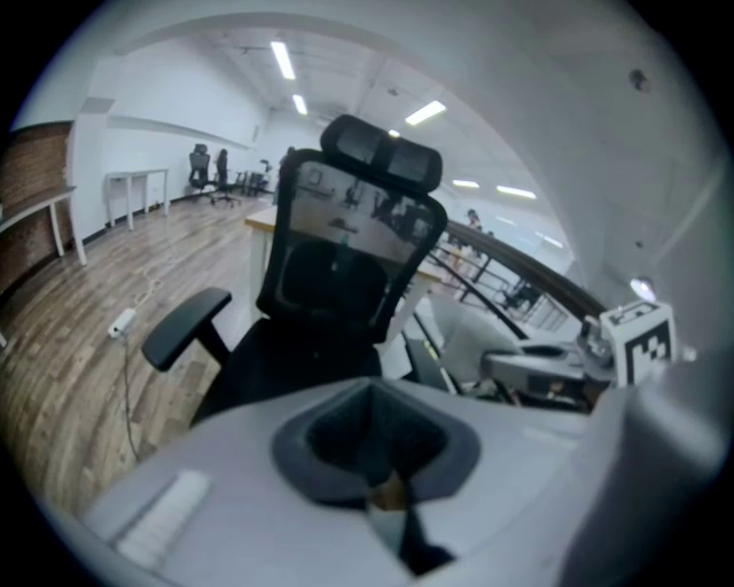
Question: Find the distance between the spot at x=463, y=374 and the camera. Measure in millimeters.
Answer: Depth: 182mm.

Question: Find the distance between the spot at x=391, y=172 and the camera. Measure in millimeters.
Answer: Depth: 433mm.

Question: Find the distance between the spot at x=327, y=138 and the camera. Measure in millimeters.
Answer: Depth: 362mm.

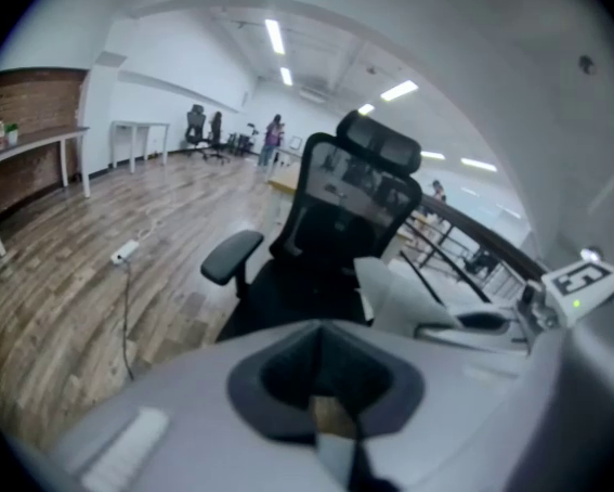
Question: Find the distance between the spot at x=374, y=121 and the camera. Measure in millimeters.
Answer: Depth: 513mm.

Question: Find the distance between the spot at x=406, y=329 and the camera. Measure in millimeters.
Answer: Depth: 137mm.

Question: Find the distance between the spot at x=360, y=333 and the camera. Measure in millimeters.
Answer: Depth: 86mm.

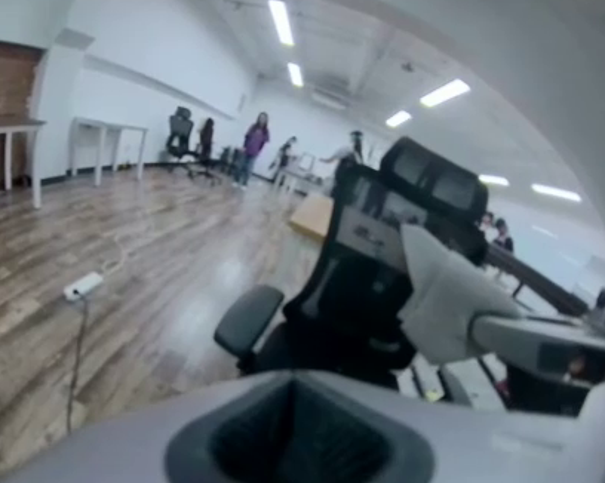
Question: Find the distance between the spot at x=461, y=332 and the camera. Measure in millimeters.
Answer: Depth: 145mm.

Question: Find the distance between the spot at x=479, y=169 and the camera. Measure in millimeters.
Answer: Depth: 5176mm.

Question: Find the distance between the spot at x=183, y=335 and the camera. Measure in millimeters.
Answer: Depth: 950mm.

